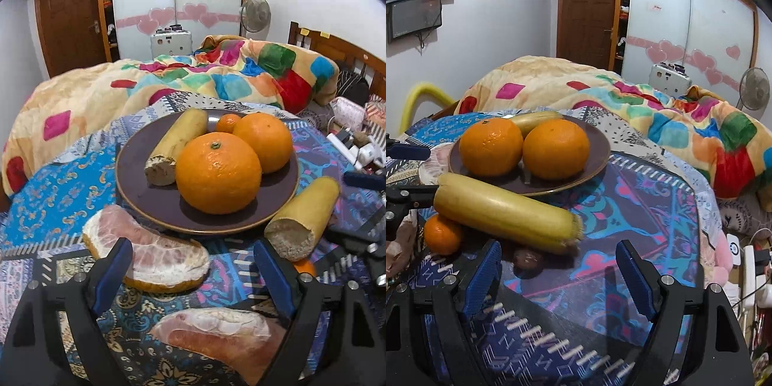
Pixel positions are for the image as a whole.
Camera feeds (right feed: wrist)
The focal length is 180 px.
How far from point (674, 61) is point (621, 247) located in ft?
6.704

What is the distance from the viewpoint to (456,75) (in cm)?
99.0

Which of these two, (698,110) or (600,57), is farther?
(600,57)

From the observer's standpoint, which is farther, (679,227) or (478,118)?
(478,118)

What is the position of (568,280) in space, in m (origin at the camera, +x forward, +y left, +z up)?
(0.121, 0.006, -0.062)

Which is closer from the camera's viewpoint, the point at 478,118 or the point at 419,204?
the point at 419,204

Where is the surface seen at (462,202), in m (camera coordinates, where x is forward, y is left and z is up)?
(0.103, 0.076, -0.006)

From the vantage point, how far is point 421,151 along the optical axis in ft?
0.491

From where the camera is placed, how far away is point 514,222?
111mm

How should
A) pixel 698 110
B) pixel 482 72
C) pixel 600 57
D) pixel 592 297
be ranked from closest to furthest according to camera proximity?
pixel 592 297 → pixel 698 110 → pixel 482 72 → pixel 600 57

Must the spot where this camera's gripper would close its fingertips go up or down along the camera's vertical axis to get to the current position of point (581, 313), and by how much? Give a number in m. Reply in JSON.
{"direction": "down", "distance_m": 0.041}

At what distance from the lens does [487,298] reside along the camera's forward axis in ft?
0.327

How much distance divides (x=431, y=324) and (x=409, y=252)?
0.069 metres

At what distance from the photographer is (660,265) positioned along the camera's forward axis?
5.27 inches

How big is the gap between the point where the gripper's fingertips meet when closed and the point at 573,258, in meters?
0.016

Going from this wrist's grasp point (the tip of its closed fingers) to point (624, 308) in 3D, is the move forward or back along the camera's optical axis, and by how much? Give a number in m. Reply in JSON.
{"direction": "back", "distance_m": 0.019}

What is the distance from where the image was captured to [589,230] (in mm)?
154

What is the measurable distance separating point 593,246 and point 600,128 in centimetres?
29.0

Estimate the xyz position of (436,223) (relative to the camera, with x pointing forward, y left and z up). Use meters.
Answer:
(0.104, 0.105, -0.023)

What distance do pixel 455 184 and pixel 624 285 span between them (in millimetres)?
141

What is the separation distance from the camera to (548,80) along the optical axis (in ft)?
1.818

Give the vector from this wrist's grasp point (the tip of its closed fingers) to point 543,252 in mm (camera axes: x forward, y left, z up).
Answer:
(5, 13, -6)

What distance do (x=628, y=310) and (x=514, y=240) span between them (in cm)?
9.5

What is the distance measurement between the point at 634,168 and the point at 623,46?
6.434ft

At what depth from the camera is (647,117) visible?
1.452 feet

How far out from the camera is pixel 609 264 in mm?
133

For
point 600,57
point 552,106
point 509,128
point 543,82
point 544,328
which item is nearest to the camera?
point 544,328
